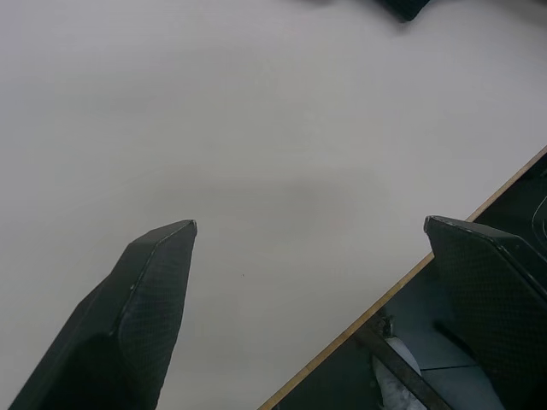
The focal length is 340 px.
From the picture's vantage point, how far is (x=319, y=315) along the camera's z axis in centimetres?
13.6

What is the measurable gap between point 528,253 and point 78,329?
0.284 ft

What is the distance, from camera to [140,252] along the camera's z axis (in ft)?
0.234

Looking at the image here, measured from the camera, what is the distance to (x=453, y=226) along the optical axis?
0.280 feet

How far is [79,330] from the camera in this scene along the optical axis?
5.7 centimetres

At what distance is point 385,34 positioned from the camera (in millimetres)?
168

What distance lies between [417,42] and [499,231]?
12.4 cm

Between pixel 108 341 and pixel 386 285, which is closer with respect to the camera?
pixel 108 341

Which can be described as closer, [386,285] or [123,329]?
[123,329]

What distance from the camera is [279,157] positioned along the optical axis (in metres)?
0.155

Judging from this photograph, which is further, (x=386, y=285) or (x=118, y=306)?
(x=386, y=285)

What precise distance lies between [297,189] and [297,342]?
0.209 feet

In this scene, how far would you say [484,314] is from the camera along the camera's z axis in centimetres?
7.3

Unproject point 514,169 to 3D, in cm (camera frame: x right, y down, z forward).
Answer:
(10.7, -1.6, 14.8)

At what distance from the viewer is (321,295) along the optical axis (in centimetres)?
13.8

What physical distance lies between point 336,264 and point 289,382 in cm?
4.9

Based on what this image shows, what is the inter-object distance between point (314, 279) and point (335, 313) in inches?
0.62

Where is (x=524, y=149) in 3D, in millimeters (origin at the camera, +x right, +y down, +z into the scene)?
(113, -25, 149)

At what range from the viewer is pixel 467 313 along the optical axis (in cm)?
7.9

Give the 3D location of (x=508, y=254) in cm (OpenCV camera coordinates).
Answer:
(4.7, 1.0, 6.7)
